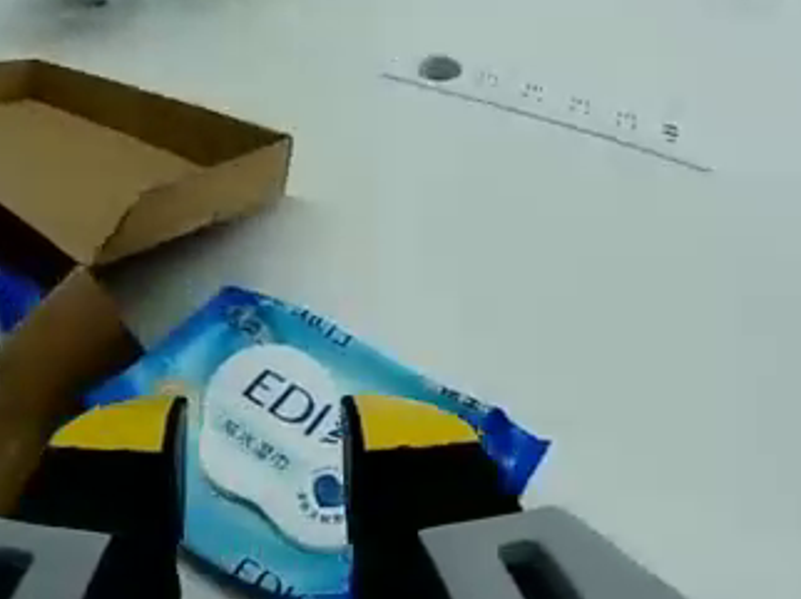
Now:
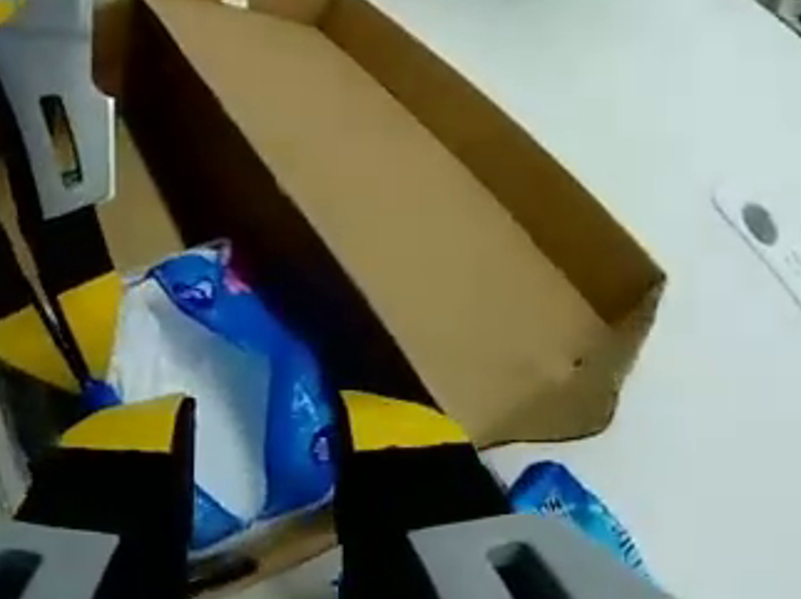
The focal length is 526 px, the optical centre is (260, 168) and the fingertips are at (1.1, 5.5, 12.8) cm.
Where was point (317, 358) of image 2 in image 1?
[39, 283]
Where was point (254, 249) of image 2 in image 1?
[4, 248]
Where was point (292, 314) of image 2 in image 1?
[26, 270]
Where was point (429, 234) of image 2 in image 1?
[90, 186]
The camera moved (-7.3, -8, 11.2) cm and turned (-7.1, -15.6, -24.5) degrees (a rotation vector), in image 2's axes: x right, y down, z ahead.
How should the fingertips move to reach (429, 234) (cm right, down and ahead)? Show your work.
In image 1: (90, 186)
Lens distortion: too large to triangulate
Depth by eye ≈ 20.3 cm
Right of the camera ≈ 6.8 cm
Down from the camera ≈ 2.7 cm
Offset = (right, down, depth) - fingertips = (6.8, 2.7, 20.3) - (1.1, 5.5, 12.8) = (5.7, -2.8, 7.5) cm
Between the fingers? no
